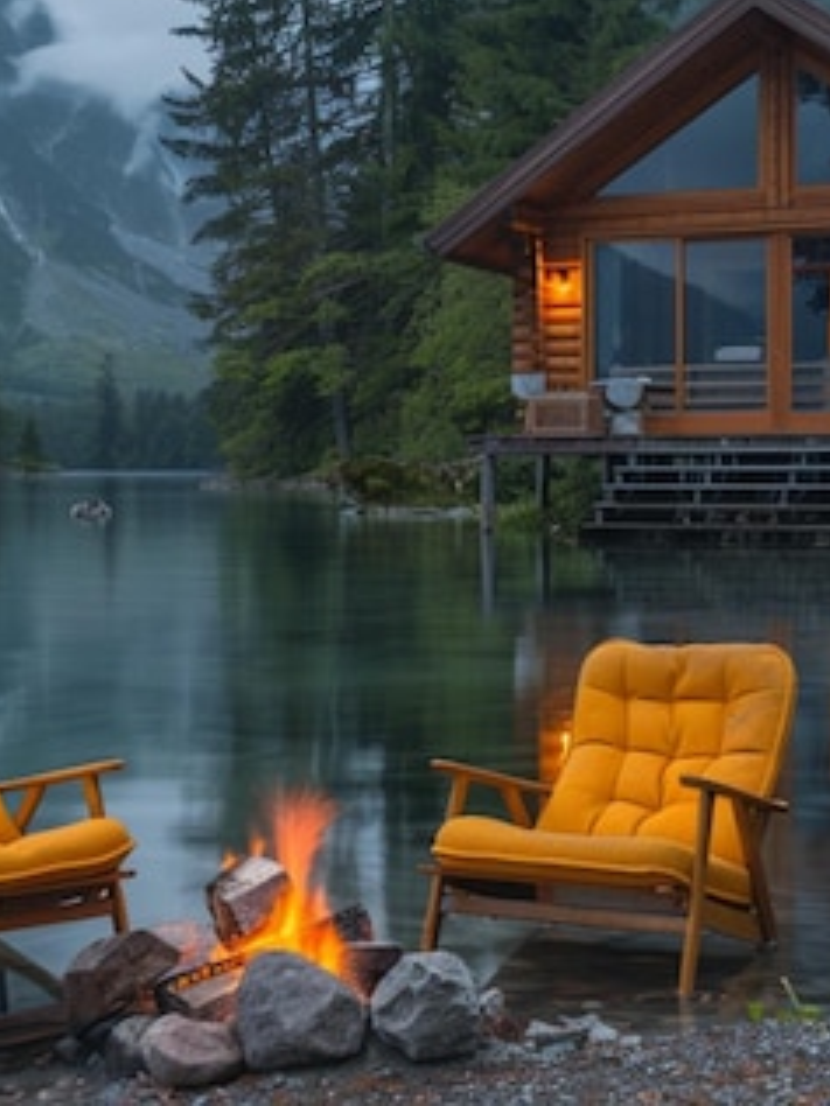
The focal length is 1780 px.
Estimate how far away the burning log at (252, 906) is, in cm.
564.8
